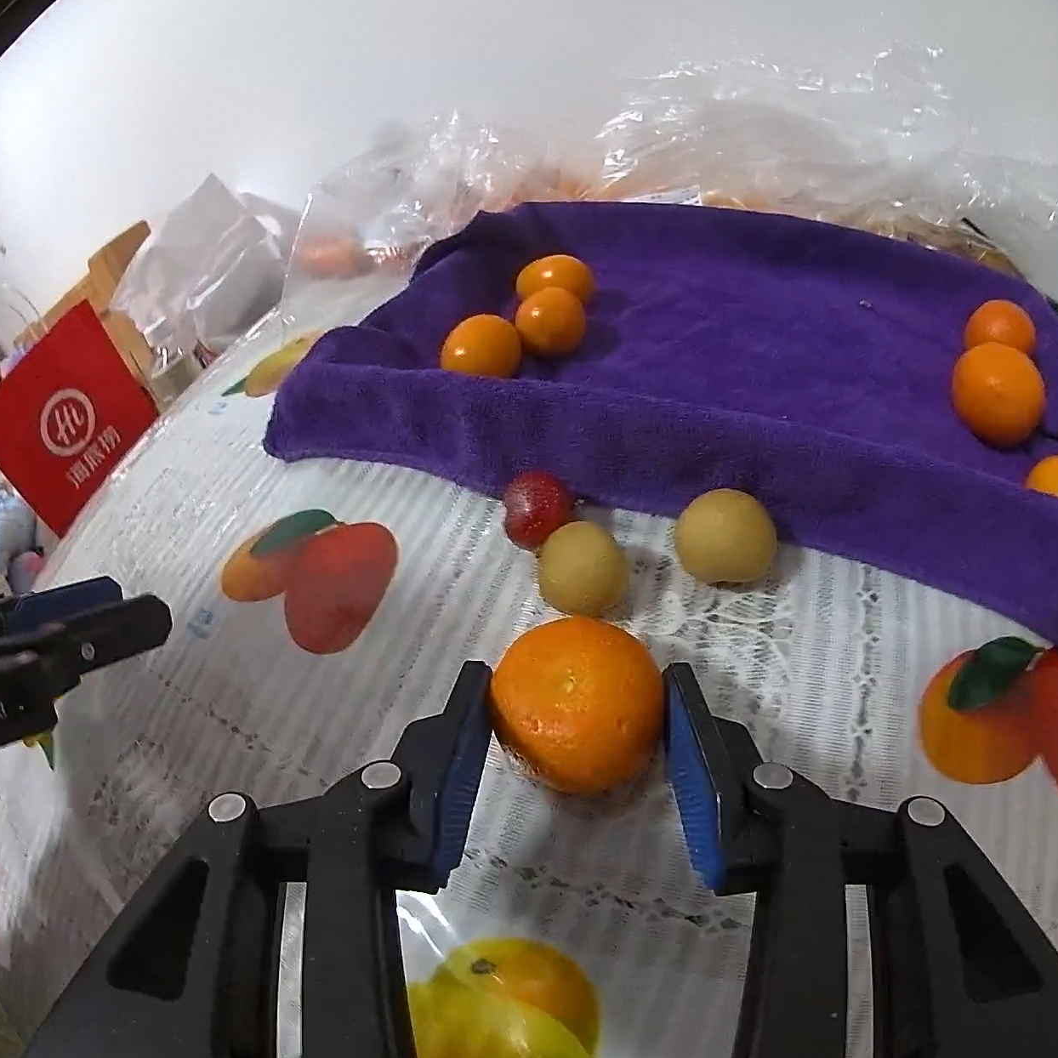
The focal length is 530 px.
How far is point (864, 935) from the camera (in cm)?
8.1
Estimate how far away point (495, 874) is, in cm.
10.4
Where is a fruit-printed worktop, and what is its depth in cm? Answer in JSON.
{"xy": [907, 737], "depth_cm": 10.8}
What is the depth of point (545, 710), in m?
0.097
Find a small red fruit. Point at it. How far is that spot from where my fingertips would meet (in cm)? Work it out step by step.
Where the fingertips would meet: pixel (580, 688), depth ≈ 12.9 cm
Small red fruit: pixel (536, 503), depth ≈ 14.9 cm
Ahead = object depth − fingertip depth = 14.9 − 12.9 = 2.0 cm
Right of the fingertips ≈ -1.3 cm
Down from the fingertips ≈ -4.8 cm
Distance = √(ahead² + right² + down²) = √(2.0² + (-1.3)² + (-4.8)²) = 5.4 cm
